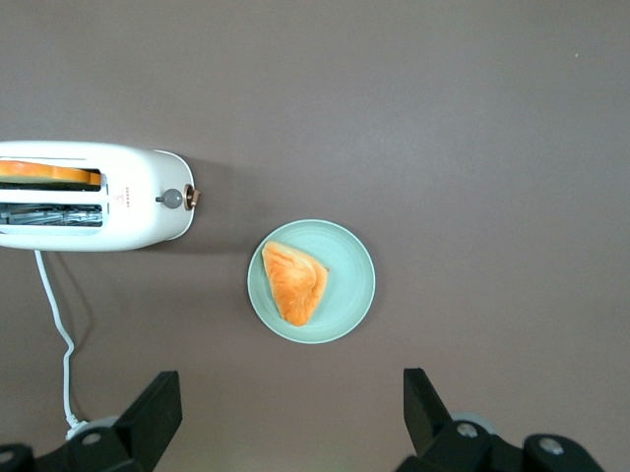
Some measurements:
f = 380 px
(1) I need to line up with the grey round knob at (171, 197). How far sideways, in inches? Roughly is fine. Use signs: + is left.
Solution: +7
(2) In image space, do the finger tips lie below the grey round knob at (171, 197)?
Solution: yes
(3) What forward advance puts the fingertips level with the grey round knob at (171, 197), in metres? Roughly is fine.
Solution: 0.31
